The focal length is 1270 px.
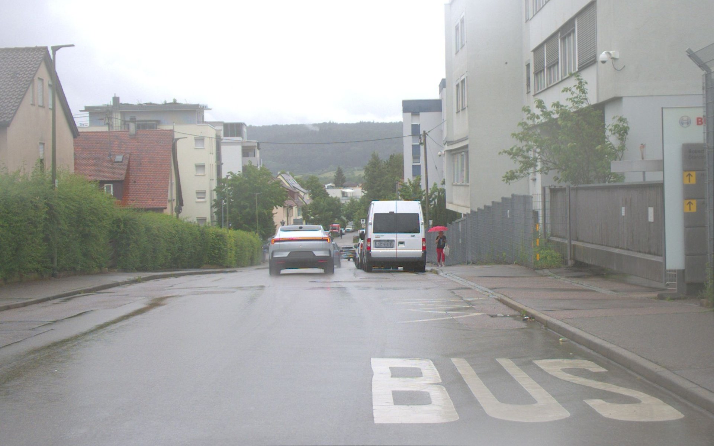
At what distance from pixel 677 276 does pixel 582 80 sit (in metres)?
24.0

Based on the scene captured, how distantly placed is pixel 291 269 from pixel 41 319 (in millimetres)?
18098

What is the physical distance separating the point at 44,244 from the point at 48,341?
16.7 metres

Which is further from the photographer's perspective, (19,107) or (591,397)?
(19,107)

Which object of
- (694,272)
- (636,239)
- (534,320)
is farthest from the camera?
(636,239)

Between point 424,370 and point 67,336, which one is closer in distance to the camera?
point 424,370

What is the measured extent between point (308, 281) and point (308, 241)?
1.20 m

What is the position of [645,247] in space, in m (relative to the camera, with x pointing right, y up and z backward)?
(6.43, -0.65, -28.21)

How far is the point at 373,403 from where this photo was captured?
10.1m

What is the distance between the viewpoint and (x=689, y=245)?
20949 millimetres

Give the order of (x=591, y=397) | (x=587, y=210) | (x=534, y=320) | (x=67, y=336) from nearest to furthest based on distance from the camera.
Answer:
(x=591, y=397)
(x=67, y=336)
(x=534, y=320)
(x=587, y=210)

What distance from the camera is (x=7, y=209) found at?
89.9ft

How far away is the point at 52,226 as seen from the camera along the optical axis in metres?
31.8

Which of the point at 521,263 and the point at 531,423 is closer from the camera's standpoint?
the point at 531,423

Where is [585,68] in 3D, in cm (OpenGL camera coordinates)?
(841, 541, -4631)

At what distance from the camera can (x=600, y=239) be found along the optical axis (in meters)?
33.5

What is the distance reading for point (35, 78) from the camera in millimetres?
48173

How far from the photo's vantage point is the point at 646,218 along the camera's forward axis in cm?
2825

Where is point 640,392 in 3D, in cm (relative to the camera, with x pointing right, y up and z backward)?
(242, -146, -1077)

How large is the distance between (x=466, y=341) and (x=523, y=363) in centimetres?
233

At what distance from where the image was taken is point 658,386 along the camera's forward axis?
10935mm

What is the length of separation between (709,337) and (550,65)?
43.3 m

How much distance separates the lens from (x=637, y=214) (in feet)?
95.0
